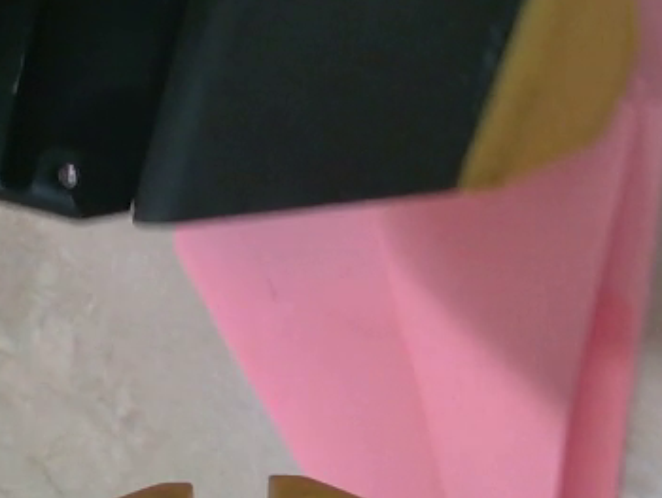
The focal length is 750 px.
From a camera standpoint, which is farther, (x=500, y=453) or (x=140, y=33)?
(x=500, y=453)

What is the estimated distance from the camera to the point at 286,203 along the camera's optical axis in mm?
82

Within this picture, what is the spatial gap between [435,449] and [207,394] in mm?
57

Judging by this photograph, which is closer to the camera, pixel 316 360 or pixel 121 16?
pixel 121 16

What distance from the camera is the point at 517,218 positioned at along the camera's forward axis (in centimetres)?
13.3

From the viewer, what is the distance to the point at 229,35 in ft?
0.242

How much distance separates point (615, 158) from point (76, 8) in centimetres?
8.7

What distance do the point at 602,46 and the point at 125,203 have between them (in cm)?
6.2

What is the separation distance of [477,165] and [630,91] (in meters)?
0.049

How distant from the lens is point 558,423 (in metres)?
0.133

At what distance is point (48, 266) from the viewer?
20.1 cm

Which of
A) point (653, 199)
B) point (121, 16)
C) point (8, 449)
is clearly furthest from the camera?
point (8, 449)

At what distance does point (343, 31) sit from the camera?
0.254 feet

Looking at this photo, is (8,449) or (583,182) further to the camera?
(8,449)

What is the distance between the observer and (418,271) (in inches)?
5.66

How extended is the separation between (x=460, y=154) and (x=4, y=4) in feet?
0.170

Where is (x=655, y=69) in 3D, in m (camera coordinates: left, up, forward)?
(-0.049, 0.027, 0.120)

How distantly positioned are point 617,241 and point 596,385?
0.079ft

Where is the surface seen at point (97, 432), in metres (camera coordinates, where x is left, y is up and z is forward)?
(0.064, -0.050, 0.197)

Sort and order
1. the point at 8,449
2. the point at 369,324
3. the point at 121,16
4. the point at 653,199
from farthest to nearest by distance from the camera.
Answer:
the point at 8,449, the point at 369,324, the point at 653,199, the point at 121,16

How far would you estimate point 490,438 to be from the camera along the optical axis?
0.140m

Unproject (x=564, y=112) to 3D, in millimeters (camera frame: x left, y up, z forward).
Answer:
(-28, 17, 97)

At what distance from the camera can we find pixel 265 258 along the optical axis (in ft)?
0.531
